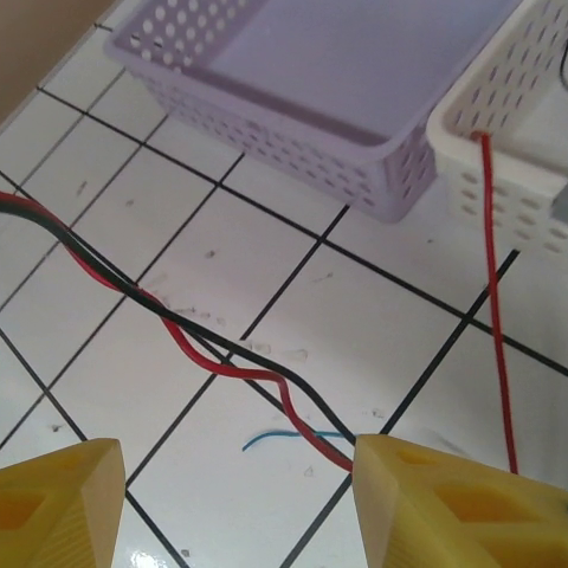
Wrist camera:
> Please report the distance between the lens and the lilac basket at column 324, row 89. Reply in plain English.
About 0.355m from the camera.
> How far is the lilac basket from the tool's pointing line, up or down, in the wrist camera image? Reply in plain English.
Just 0.050m up.
